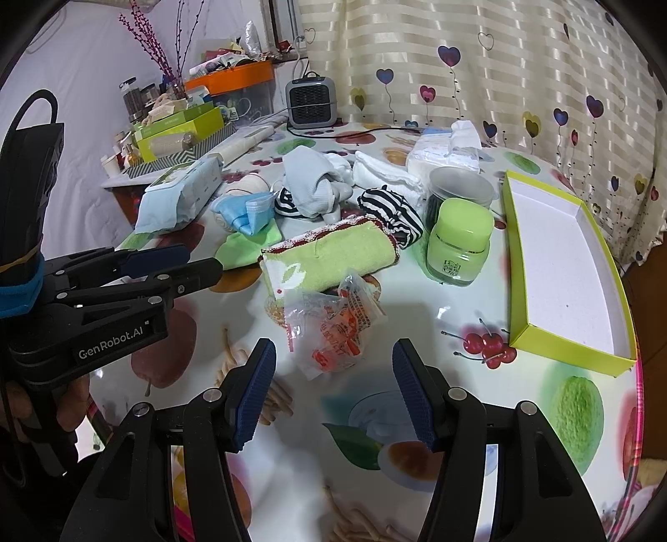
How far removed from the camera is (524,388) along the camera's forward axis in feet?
0.459

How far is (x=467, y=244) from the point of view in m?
0.175

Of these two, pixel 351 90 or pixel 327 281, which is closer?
pixel 327 281

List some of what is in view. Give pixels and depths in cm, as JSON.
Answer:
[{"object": "rolled green towel", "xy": [329, 257], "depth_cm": 20.8}, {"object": "green jar", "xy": [459, 244], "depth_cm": 17.8}, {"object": "dark lidded jar", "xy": [459, 190], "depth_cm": 20.8}, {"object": "striped sock", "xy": [392, 211], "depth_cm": 22.4}, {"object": "pale blue garment", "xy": [309, 184], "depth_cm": 24.1}, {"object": "crinkled snack packet", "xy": [334, 325], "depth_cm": 17.7}]

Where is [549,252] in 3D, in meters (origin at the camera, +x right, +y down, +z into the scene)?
(0.256, -0.032, 0.220)

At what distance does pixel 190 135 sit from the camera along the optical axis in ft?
1.663

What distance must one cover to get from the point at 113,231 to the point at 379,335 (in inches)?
48.84

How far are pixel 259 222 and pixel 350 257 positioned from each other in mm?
94

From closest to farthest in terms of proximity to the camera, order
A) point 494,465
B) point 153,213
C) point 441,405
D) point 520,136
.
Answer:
point 441,405, point 494,465, point 153,213, point 520,136

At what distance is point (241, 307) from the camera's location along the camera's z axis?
217 mm

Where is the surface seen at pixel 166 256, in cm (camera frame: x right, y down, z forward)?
(-12.4, -1.8, 16.4)

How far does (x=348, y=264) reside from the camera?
20.6 centimetres

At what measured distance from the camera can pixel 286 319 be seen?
18.0cm

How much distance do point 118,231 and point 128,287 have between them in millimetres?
1182

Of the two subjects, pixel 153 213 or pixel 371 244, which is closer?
pixel 371 244

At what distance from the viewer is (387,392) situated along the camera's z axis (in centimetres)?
15.8

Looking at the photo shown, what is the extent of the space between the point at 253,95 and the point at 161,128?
31.6 cm

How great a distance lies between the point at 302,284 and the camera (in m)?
0.197
